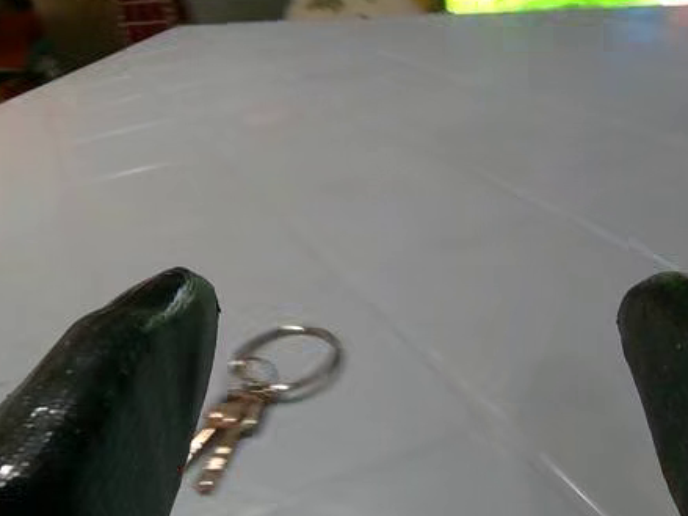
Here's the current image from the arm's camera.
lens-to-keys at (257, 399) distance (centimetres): 22.9
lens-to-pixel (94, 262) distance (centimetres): 35.5
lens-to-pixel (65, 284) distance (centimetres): 33.7
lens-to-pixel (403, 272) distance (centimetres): 28.9
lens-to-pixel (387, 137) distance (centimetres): 44.9
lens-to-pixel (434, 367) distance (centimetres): 22.8
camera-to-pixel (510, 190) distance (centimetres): 34.4
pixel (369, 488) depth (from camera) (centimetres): 18.6
